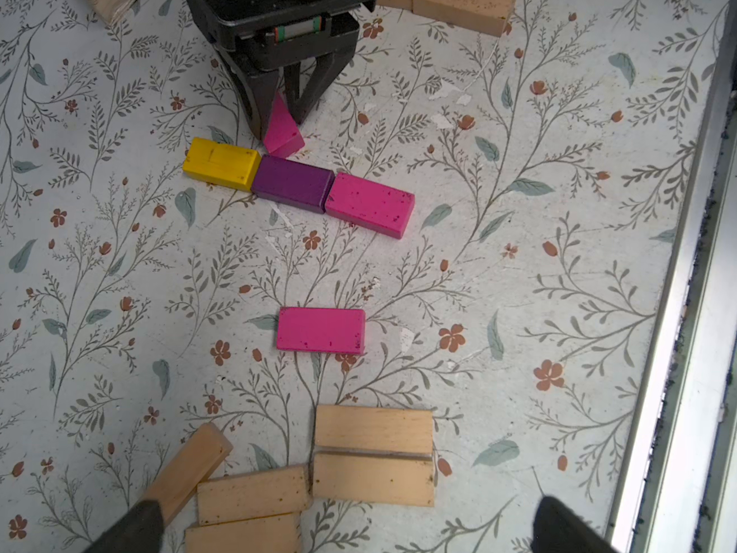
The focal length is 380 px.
If you read the image row by row starting at the bottom edge, which of the magenta block at pixel x=313, y=329 or the tan block at pixel x=250, y=541 comes up first? -> the tan block
To approach the yellow block at pixel x=219, y=164 from its side facing away from the gripper, should you come in from the left or right, in the camera's view? -> left
Treated as a south-up map, would the yellow block at pixel x=219, y=164 lie to the south of the magenta block at pixel x=313, y=329? -> yes
Ranking the objects by how close they appear to the image's bottom edge, closest first, does the yellow block at pixel x=219, y=164 rank above the tan block at pixel x=250, y=541? -> no
